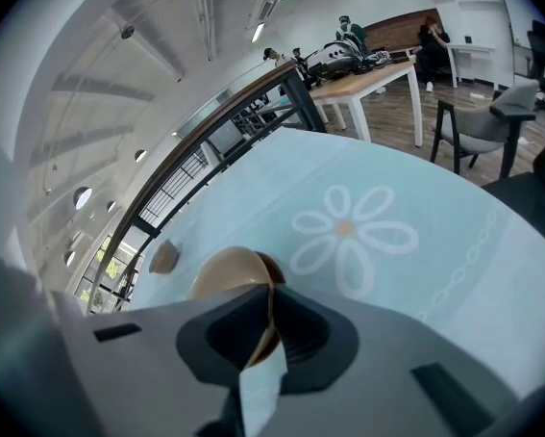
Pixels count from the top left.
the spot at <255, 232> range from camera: 25.5 cm
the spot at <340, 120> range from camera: 168.6 cm
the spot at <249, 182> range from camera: 39.9 cm
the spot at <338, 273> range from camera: 14.1 cm
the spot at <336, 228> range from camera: 17.3 cm
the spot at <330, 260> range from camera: 15.5 cm
